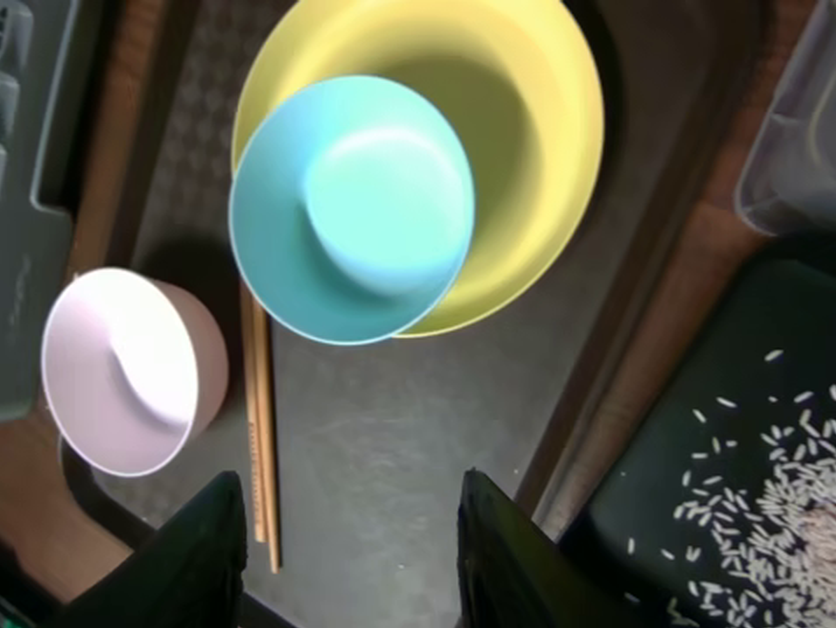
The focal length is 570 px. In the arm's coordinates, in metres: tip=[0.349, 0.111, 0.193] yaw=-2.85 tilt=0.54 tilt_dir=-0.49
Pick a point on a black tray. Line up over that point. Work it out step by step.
Black tray: at (403, 411)
Going straight down, the gripper lands at: (507, 362)
Error right in the image ≈ -0.054 m
Error up in the image ≈ -0.030 m
Image right, in the arm's axes = (cos(yaw), sin(yaw)) = (cos(-2.85), sin(-2.85)) = (-0.958, -0.287)
Image up, in the arm's axes = (-sin(yaw), cos(yaw)) = (0.287, -0.958)
Move = error right × image right + error up × image up = -0.054 × (-0.958, -0.287) + (-0.030) × (0.287, -0.958) = (0.043, 0.044) m
Target = tip + move = (0.349, 0.111) + (0.043, 0.044) = (0.392, 0.155) m
Distance to move = √(0.043² + 0.044²) = 0.062 m
Already lined up (within 0.02 m)? 0.062 ≥ 0.02, so no
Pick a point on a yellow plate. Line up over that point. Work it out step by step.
Yellow plate: at (492, 55)
Going straight down, the gripper lands at: (507, 362)
Error right in the image ≈ -0.008 m
Error up in the image ≈ 0.145 m
Image right, in the arm's axes = (cos(yaw), sin(yaw)) = (cos(-2.85), sin(-2.85)) = (-0.958, -0.287)
Image up, in the arm's axes = (-sin(yaw), cos(yaw)) = (0.287, -0.958)
Move = error right × image right + error up × image up = -0.008 × (-0.958, -0.287) + 0.145 × (0.287, -0.958) = (0.049, -0.137) m
Target = tip + move = (0.349, 0.111) + (0.049, -0.137) = (0.398, -0.026) m
Distance to move = √(0.049² + (-0.137)²) = 0.145 m
Already lined up (within 0.02 m)? 0.145 ≥ 0.02, so no
